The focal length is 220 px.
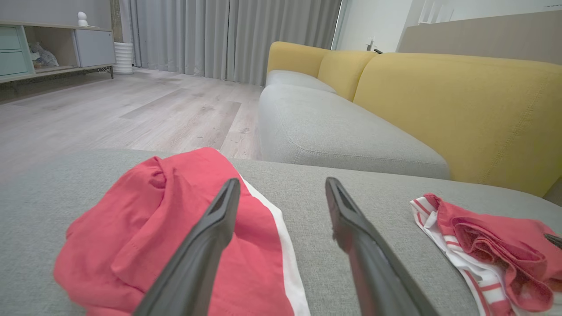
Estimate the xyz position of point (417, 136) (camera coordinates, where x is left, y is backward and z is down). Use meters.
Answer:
(-0.584, -0.899, -0.134)

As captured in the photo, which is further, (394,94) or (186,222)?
(394,94)

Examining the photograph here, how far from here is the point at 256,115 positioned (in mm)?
1955

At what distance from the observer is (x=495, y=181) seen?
2.042 feet

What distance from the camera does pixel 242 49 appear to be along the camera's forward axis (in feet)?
10.807

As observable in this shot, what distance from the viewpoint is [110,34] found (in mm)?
2164

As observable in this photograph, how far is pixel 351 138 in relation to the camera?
2.127 ft

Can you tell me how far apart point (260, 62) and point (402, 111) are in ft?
9.551

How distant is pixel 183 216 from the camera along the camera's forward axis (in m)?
0.162

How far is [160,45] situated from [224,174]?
153.33 inches

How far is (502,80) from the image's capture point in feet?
1.974

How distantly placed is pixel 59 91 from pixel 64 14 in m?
0.941

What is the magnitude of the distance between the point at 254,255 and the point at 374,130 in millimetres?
700

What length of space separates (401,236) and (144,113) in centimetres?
179.5

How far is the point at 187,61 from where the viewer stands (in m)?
3.304

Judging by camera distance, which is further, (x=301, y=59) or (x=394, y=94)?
(x=301, y=59)

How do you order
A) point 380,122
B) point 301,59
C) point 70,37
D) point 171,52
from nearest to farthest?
point 380,122 → point 70,37 → point 301,59 → point 171,52

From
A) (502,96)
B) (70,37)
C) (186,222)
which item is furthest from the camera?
(70,37)

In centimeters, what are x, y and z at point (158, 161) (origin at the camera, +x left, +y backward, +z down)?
(10.1, -17.5, -0.5)

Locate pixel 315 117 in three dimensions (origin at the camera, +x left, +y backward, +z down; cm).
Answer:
(-12.3, -75.8, -17.7)

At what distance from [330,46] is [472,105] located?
3187mm

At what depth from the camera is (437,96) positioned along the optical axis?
82.7 centimetres
